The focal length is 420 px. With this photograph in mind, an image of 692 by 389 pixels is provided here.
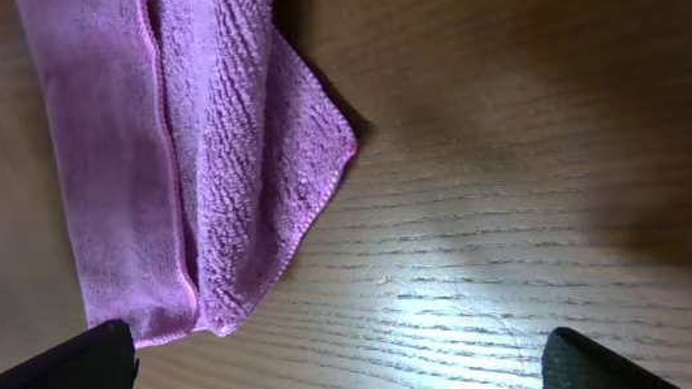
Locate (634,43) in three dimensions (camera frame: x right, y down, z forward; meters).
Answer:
(0.070, -0.036, 0.104)

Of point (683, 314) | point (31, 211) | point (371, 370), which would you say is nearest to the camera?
point (683, 314)

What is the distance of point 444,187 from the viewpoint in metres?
0.134

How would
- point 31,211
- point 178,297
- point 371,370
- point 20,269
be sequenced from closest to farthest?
1. point 371,370
2. point 178,297
3. point 31,211
4. point 20,269

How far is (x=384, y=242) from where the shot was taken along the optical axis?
0.486 ft

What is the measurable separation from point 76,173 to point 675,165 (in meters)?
0.258

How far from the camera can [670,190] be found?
0.104 m

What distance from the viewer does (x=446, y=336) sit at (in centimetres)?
14.2

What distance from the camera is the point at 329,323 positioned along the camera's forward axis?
16.7 cm

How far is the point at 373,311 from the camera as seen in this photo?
0.509ft

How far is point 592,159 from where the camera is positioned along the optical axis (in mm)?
112

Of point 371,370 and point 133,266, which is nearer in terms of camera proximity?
point 371,370

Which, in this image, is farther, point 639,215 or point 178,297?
point 178,297

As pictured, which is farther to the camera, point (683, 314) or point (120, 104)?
point (120, 104)

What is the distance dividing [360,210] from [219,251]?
0.181 feet

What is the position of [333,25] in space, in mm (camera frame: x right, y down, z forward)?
(-4, -57, 144)

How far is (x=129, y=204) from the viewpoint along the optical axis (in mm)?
211

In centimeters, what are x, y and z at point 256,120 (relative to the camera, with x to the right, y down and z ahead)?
(-3.1, -2.6, 14.8)

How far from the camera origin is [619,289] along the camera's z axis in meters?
0.113

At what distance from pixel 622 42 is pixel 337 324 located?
12.8 centimetres

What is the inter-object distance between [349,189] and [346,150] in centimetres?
1.5

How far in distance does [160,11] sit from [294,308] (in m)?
0.143

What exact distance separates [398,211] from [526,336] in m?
0.055
